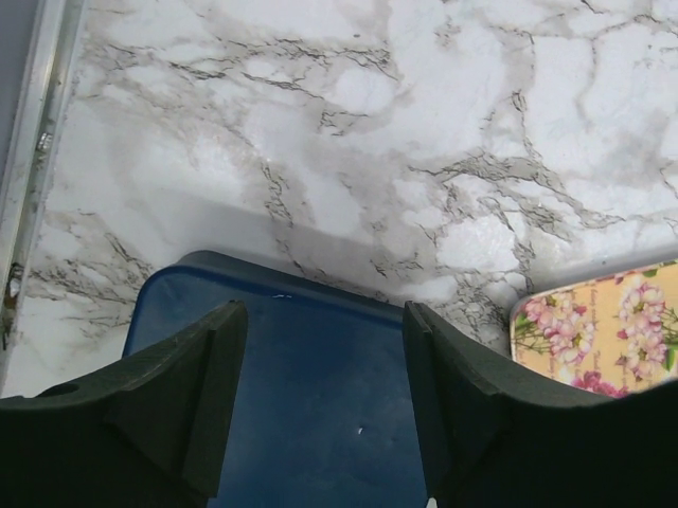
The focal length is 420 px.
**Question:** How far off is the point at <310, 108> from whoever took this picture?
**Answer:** About 24.7 centimeters from the camera.

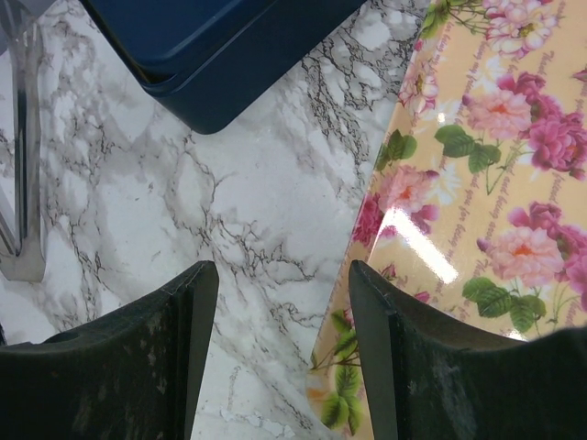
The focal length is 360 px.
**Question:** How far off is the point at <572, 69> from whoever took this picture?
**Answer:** About 19.5 centimeters from the camera.

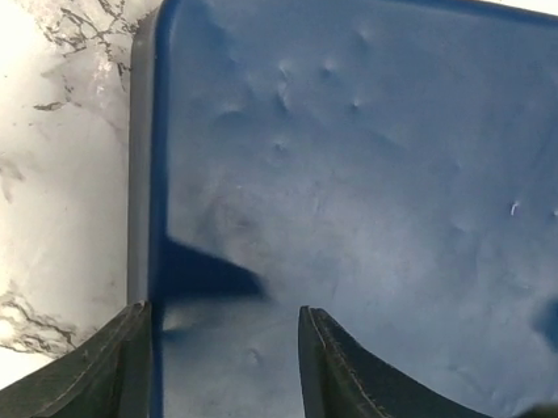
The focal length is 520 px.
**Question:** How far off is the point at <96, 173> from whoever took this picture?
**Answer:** About 19.2 centimeters from the camera.

